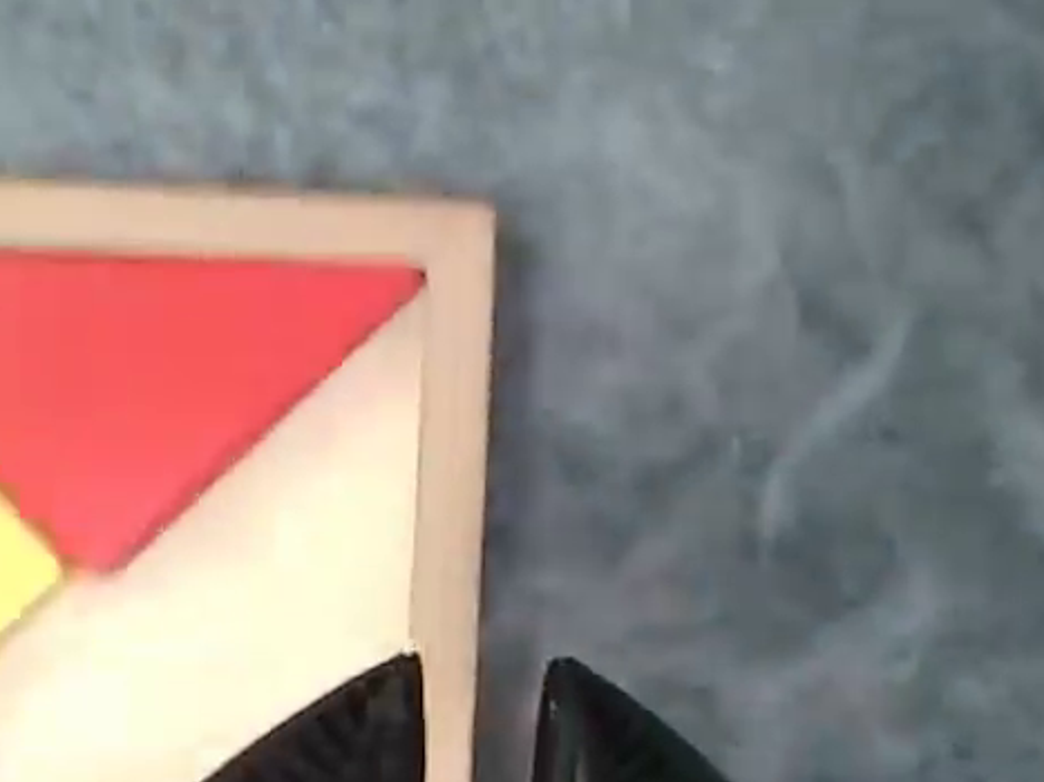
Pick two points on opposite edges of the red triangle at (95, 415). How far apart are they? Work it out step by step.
True size ≈ 4.6 cm
Endpoints: (90, 566), (102, 258)
Size in pixels = √((102 - 90)² + (566 - 258)²) = 308 px
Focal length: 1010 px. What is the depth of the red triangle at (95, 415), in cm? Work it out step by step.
Distance from the camera = focal length · true size / size in pixels = 1010 · 4.6 / 308 = 15.1 cm
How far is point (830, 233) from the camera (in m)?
0.164
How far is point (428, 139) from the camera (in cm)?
16.1
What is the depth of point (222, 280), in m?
0.152
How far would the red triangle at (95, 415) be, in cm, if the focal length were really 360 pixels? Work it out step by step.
Distance from the camera = focal length · true size / size in pixels = 360 · 4.6 / 308 = 5.4 cm
